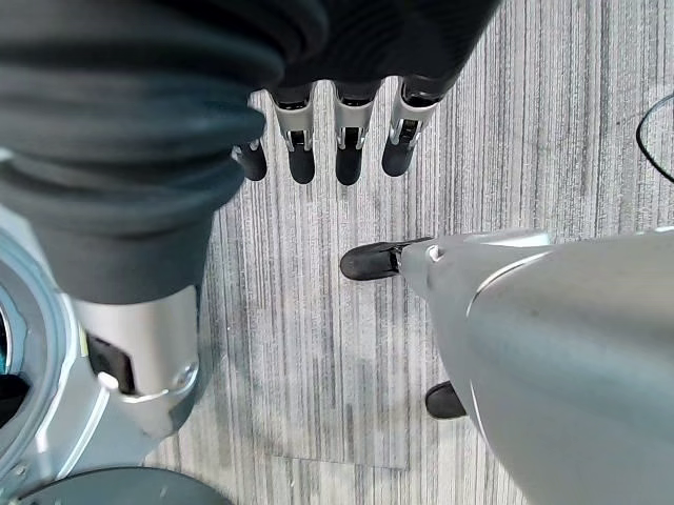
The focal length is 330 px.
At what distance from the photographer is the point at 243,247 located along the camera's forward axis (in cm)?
62.3

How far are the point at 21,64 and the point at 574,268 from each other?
0.144m

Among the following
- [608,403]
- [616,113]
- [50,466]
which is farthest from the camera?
[616,113]

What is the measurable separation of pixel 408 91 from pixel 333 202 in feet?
1.560

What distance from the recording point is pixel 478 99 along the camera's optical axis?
1.826 ft

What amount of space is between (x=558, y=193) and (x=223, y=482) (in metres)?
0.849

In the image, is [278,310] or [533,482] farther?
[278,310]

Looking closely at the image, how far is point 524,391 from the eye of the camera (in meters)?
0.110

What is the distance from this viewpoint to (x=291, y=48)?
66 mm

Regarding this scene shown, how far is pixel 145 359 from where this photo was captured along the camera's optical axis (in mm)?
68

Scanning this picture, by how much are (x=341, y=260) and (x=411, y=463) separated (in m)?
0.402

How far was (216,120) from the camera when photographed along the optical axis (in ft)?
0.185

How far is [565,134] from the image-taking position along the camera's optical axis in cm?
54.5

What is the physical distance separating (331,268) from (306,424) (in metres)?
0.311

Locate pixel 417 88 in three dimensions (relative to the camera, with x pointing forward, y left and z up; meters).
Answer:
(0.105, -0.031, 0.057)

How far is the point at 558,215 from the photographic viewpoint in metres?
0.557

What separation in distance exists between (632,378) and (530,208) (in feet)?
1.866

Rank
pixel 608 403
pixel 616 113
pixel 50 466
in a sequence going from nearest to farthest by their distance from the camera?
pixel 608 403, pixel 50 466, pixel 616 113

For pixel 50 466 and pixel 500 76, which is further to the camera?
pixel 500 76

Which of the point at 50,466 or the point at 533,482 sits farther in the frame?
the point at 50,466

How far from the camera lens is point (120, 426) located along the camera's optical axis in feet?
1.518

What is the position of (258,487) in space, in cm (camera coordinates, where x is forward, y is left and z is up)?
(68.8, 12.7, -45.6)

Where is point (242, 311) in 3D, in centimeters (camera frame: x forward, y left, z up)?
(64.0, 15.0, -8.5)
